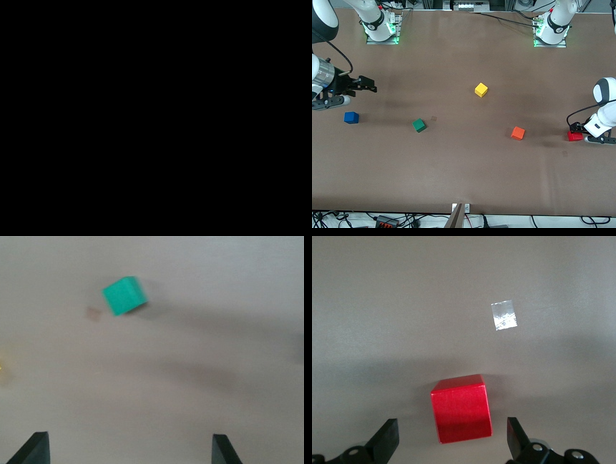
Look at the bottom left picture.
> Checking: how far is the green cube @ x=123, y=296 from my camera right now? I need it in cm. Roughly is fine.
44 cm
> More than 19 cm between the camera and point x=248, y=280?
yes
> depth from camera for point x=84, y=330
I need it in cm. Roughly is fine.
53 cm
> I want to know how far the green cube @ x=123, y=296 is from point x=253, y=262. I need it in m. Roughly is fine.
0.21 m
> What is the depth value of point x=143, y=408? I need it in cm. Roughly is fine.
54 cm
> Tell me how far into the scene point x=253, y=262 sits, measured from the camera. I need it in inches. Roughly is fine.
17 in
